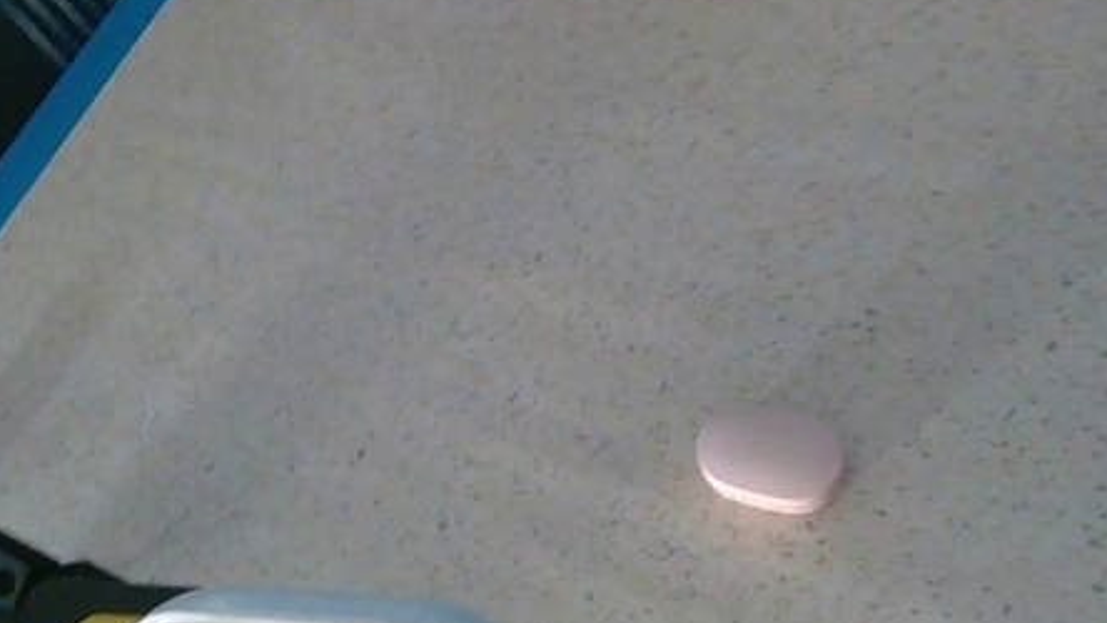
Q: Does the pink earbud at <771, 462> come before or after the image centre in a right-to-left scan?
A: before
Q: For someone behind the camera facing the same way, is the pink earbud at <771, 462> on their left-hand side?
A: no
